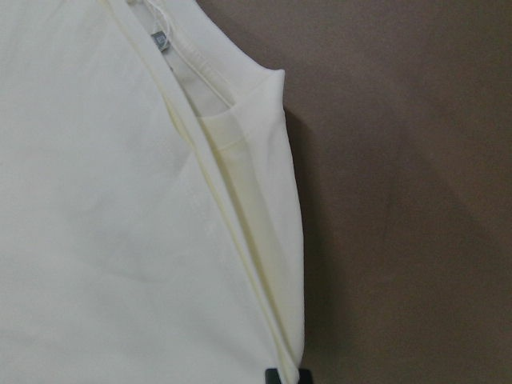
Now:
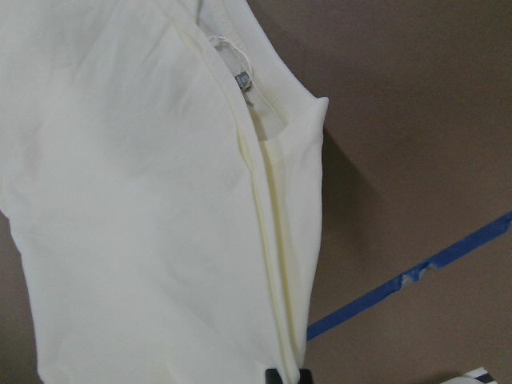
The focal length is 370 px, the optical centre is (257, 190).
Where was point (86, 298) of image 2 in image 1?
out of view
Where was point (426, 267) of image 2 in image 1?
out of view
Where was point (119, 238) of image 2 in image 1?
out of view
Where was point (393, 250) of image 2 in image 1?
out of view
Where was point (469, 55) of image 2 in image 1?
out of view
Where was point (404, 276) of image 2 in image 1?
out of view
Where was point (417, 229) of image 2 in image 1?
out of view
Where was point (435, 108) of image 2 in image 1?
out of view
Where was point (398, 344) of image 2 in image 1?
out of view
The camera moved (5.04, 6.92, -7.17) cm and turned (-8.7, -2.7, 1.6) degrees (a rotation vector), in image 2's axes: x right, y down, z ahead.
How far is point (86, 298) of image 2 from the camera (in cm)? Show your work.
Same point in image 1: out of view, so can't triangulate
Depth by eye: about 34.0 cm
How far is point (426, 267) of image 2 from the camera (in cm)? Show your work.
Same point in image 1: out of view, so can't triangulate
Depth by eye: about 25.6 cm
